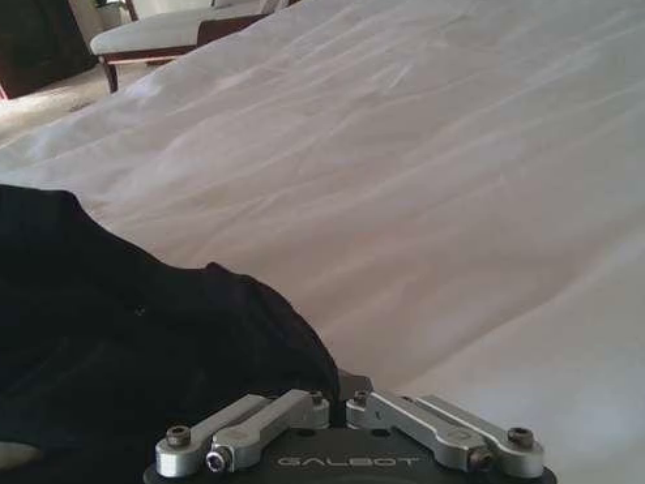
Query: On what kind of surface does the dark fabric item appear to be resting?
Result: It appears to be resting on a bed or a similar surface covered with a pale sheet.
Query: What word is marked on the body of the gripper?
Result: The word "GALBOT" is marked on the body of the gripper.
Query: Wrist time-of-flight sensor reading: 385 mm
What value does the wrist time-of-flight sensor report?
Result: The wrist time-of-flight sensor reports 385 mm.
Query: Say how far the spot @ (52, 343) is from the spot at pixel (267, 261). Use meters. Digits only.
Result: 0.144
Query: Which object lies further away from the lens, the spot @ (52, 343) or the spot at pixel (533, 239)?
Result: spot at pixel (533, 239)
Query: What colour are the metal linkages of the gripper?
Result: The metal linkages of the gripper are silver.
